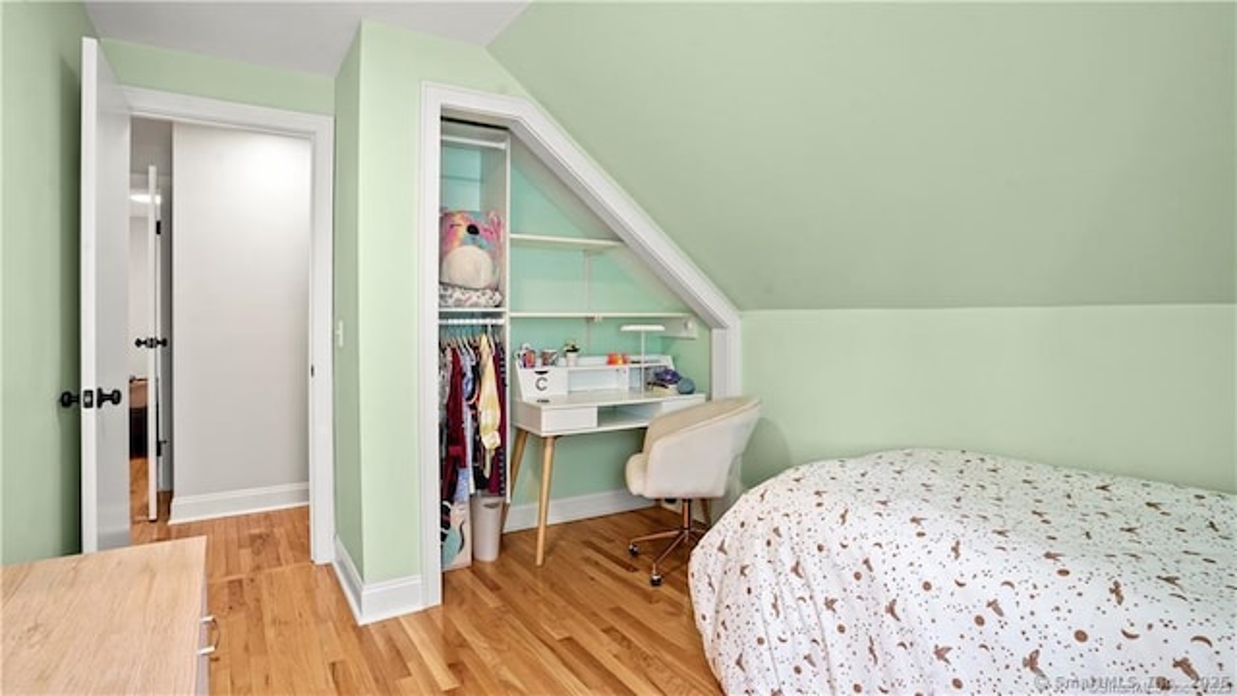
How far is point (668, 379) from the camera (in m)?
3.617
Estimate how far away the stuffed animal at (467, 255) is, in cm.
303.3
